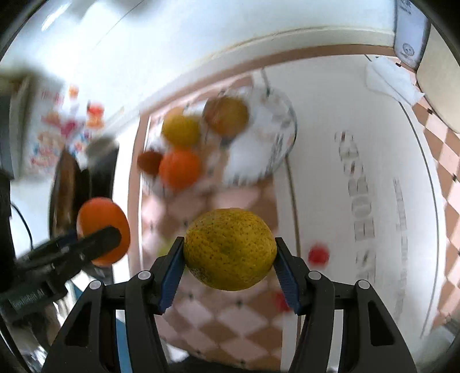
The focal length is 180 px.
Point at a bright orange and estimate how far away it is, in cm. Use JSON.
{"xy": [181, 166], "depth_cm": 23.6}
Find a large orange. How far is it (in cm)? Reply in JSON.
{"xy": [99, 213], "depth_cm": 11.7}
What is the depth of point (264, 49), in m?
0.26
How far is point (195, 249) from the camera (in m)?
0.08
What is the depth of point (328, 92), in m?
0.21
